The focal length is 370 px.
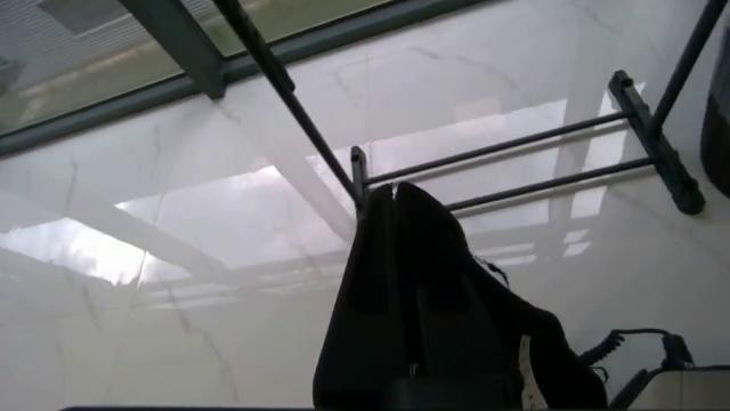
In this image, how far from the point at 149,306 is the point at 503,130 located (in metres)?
1.171

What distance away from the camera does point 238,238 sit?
1.161 meters

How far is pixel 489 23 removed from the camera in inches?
49.16

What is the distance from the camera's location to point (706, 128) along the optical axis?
30.22 inches

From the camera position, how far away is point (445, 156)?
1060mm

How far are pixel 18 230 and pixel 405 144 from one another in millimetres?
1638

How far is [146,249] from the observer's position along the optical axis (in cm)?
126.9

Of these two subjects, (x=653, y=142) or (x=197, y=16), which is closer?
(x=653, y=142)

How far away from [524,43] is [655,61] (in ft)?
1.140

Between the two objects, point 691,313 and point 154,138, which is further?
point 154,138

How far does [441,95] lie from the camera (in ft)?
3.836

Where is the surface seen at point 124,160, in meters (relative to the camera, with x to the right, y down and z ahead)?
(-0.970, -0.199, 1.551)

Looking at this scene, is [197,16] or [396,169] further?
[197,16]

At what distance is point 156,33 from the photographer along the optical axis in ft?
4.196

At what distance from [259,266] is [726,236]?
1094mm

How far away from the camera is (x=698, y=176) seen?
32.26 inches

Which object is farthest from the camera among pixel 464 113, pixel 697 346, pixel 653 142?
pixel 464 113

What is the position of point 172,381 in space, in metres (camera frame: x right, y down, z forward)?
(-0.499, 0.466, 1.005)

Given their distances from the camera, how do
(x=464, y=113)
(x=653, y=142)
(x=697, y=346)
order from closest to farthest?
1. (x=697, y=346)
2. (x=653, y=142)
3. (x=464, y=113)

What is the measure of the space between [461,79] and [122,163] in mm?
1366

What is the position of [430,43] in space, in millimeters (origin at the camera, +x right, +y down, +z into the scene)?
(249, -571, 1294)

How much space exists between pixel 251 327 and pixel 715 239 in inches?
42.51

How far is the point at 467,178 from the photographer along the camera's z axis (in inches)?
39.59
